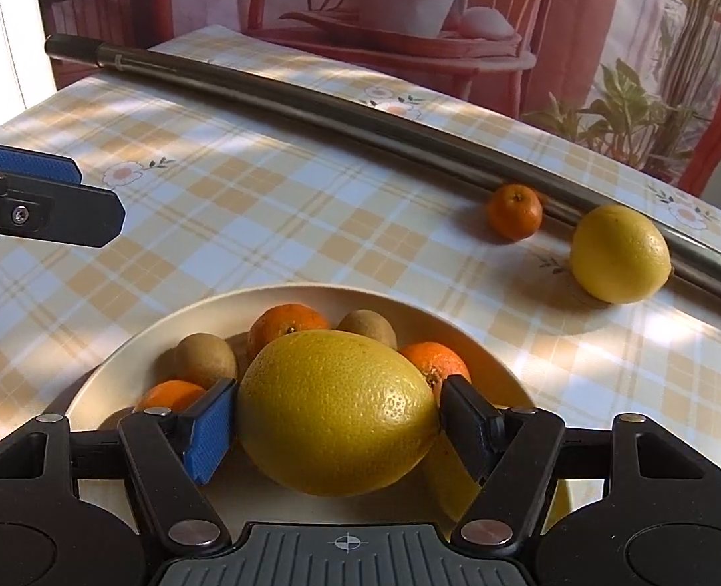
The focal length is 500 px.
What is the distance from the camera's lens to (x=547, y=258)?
29.1 cm

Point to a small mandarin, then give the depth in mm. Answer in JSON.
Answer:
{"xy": [513, 211], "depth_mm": 284}

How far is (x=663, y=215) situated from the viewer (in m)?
0.340

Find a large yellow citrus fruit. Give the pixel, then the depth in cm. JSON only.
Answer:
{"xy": [337, 415], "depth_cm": 11.5}

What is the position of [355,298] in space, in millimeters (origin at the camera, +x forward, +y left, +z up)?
(222, 2, -3)

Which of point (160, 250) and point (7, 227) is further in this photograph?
point (160, 250)

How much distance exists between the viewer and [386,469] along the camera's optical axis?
0.385 feet

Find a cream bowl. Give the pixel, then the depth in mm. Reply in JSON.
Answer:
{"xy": [112, 377], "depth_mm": 185}

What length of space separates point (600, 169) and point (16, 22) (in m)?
1.249

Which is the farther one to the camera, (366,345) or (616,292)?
(616,292)

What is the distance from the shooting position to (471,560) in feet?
0.173

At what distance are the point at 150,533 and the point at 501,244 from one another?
10.73 inches

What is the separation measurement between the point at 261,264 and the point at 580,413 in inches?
7.17

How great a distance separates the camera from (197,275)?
0.258m

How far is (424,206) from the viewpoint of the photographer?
314 millimetres

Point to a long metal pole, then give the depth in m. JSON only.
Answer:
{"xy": [337, 117], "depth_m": 0.347}

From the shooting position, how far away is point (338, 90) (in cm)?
42.2

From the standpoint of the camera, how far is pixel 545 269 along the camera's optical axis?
11.15 inches

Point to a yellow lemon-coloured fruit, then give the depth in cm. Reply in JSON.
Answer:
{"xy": [620, 254], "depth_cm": 23.9}

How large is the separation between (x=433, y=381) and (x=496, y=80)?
2.047 feet

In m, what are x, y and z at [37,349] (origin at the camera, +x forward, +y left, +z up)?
(0.214, 0.164, -0.031)

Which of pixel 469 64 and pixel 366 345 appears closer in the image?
pixel 366 345
